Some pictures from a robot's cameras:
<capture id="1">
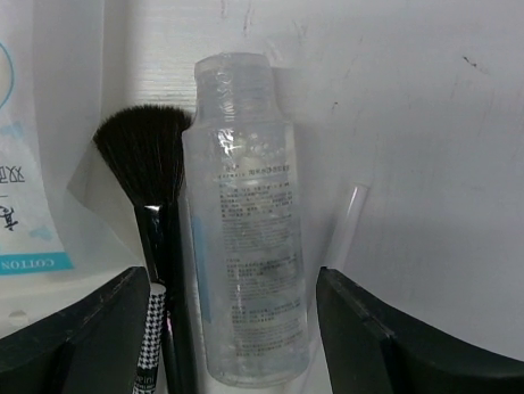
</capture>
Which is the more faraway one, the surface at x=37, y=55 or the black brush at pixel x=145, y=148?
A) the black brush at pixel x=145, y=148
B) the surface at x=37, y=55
A
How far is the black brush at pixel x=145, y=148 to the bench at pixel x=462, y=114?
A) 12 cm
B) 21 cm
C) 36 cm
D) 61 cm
A
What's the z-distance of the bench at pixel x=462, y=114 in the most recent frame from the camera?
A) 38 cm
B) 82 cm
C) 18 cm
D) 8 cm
C
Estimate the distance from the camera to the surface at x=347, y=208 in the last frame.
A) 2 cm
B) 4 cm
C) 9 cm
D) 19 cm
D
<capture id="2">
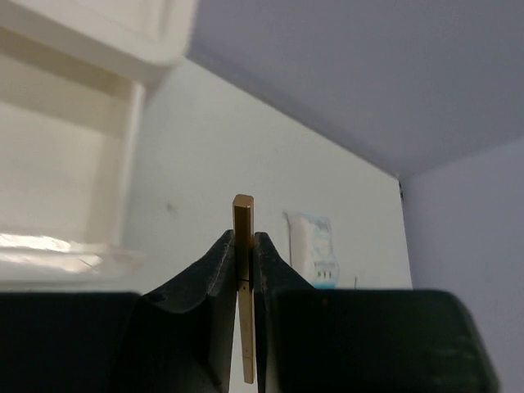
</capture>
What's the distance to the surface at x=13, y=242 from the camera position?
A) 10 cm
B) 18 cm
B
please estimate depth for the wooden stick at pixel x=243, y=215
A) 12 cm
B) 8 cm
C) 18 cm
A
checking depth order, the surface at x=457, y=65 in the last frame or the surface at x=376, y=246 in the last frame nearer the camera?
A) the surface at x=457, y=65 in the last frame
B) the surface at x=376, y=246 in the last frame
A
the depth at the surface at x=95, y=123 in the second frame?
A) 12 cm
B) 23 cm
B
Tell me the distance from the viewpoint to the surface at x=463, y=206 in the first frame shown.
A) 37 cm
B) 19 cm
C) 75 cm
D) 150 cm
B
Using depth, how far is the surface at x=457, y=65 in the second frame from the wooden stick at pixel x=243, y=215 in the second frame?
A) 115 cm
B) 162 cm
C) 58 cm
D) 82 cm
C
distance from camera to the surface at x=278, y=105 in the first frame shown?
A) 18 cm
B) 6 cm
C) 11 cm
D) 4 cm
A
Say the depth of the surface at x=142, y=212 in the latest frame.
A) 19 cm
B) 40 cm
B
